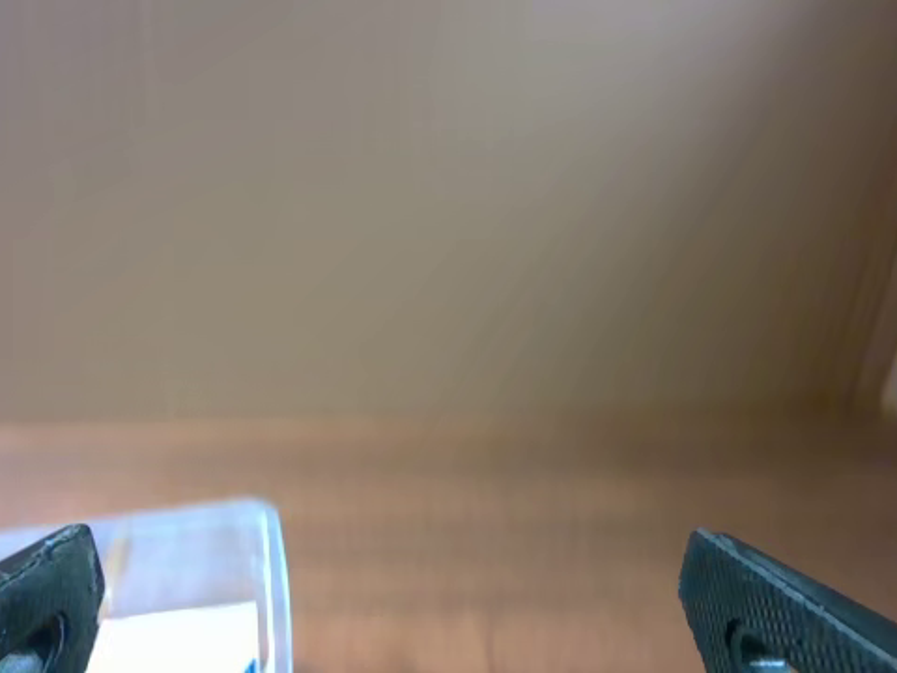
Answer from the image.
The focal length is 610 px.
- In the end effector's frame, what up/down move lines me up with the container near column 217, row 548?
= down: 17.7 cm
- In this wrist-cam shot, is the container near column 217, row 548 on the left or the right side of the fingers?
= left
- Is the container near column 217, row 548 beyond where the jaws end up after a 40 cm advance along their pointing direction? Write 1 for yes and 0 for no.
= 0
